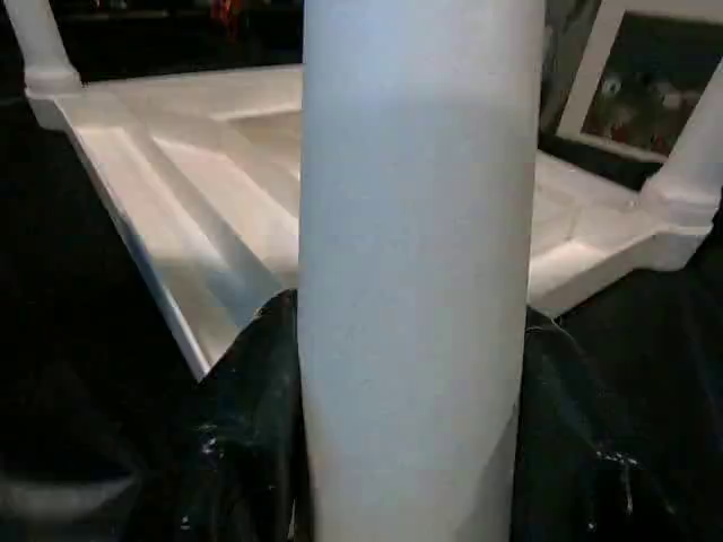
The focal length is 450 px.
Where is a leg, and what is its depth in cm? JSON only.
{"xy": [412, 272], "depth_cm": 7.0}
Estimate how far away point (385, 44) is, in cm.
6.8
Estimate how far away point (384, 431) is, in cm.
7.5
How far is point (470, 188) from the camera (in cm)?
7.0
